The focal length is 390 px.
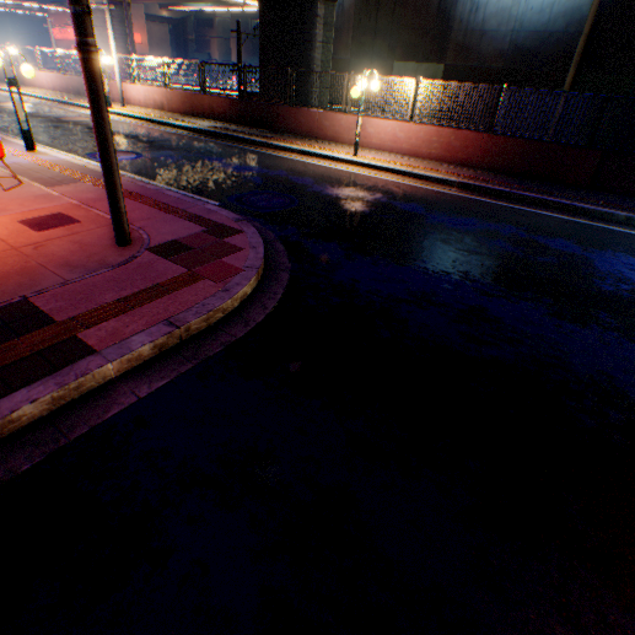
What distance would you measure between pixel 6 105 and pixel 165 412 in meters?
24.1

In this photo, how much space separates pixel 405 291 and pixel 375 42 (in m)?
23.2

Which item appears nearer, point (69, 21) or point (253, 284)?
point (253, 284)

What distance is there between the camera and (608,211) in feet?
29.5

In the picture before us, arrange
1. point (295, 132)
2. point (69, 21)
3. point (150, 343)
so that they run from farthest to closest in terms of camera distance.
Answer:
1. point (69, 21)
2. point (295, 132)
3. point (150, 343)

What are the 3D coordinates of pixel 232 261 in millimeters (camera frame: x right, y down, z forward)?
(-1180, -790, 5408)

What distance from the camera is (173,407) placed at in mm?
3389

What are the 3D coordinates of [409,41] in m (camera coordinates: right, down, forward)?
(5.10, -15.37, 21.40)

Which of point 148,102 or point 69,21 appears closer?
point 148,102

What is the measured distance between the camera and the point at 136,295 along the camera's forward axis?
446 cm

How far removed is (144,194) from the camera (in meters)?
7.65

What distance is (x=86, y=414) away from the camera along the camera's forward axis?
3231 mm

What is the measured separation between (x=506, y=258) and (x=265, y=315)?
14.7 ft

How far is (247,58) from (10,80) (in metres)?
68.0

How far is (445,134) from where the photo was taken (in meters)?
12.1

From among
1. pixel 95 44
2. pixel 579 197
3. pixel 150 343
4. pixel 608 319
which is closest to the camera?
pixel 150 343

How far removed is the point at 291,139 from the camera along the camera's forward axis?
14.7 metres

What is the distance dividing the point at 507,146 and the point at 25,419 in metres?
12.7

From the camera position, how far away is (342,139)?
14137 mm

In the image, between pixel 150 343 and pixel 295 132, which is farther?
pixel 295 132

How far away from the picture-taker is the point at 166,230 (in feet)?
20.3

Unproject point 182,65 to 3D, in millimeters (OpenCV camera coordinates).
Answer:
(-20842, -38808, 58905)

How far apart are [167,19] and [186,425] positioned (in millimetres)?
69669
